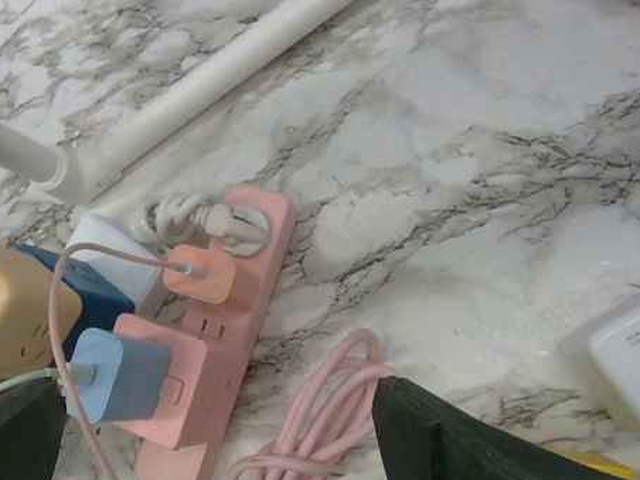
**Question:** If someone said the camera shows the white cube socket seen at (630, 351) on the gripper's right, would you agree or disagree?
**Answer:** agree

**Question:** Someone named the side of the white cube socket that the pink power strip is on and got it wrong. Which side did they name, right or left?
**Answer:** right

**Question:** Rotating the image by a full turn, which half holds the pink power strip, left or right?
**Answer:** left

